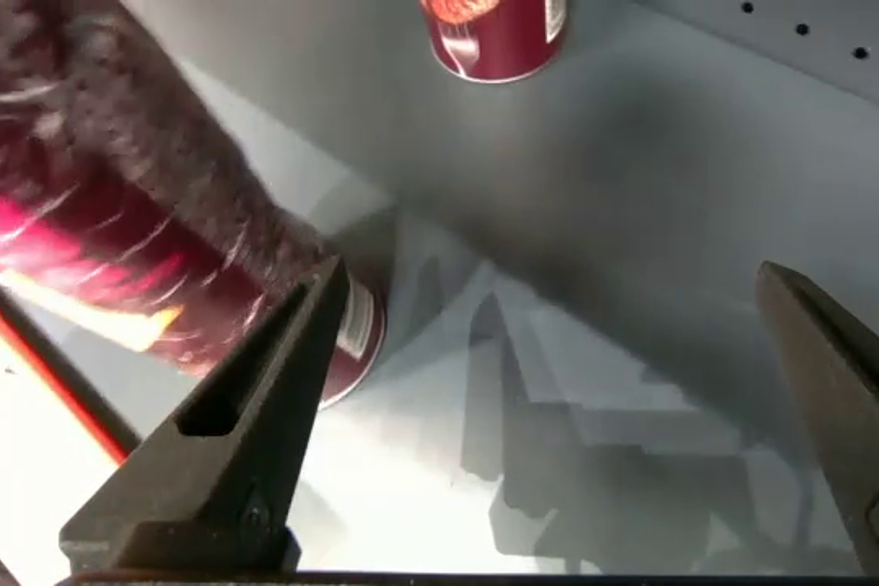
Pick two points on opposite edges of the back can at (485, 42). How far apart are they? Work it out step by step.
Real size ≈ 6.3 cm
Endpoints: (432, 42), (560, 42)
Apparent size = 560 - 432 = 128 px
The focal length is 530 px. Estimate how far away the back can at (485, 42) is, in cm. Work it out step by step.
Distance from the camera = focal length * real size / apparent size = 530 * 6.3 / 128 = 26.1 cm
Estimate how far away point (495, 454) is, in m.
0.20
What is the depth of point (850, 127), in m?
0.24
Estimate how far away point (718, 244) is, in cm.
22.5
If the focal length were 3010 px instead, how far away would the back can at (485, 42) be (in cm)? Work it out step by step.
Distance from the camera = focal length * real size / apparent size = 3010 * 6.3 / 128 = 148.1 cm
